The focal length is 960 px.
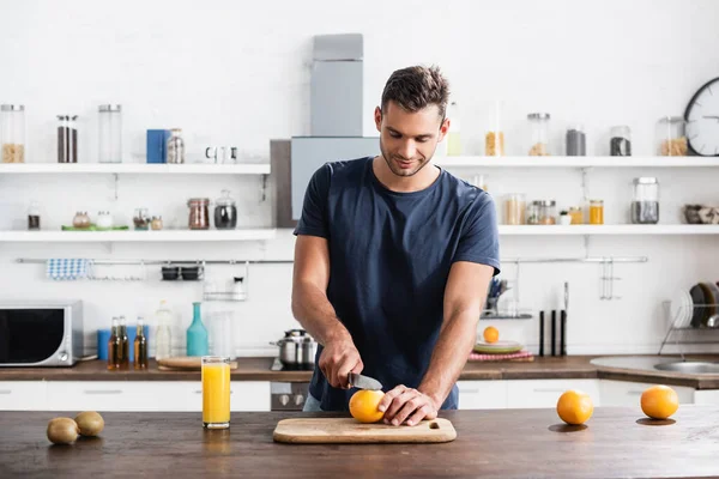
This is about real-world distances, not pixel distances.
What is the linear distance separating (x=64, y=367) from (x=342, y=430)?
2710mm

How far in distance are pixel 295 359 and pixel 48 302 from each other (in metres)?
1.32

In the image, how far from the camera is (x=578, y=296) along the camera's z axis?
520 cm

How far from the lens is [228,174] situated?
16.5 feet

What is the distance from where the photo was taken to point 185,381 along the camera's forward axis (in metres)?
4.43

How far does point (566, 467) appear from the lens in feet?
6.60

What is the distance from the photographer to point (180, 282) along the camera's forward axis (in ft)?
16.7

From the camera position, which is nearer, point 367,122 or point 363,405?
point 363,405

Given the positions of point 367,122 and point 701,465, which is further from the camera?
point 367,122

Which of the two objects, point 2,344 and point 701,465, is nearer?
point 701,465

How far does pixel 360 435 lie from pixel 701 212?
3.47m

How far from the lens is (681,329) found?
5199 millimetres

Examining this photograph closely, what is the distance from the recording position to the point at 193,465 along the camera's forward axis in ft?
6.61

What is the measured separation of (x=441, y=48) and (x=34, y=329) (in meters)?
2.52

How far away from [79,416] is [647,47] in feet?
12.9

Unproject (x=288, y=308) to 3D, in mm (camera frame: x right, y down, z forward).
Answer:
(-379, 366, 5117)

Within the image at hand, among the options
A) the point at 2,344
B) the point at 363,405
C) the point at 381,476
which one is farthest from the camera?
the point at 2,344

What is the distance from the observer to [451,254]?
272 centimetres

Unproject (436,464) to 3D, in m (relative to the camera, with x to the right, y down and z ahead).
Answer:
(0.16, 0.47, 2.03)

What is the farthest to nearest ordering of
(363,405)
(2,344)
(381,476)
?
1. (2,344)
2. (363,405)
3. (381,476)

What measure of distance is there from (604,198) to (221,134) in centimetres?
208

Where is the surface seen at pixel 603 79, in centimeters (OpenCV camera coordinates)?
(131, -86, 518)

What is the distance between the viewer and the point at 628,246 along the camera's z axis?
17.1 ft
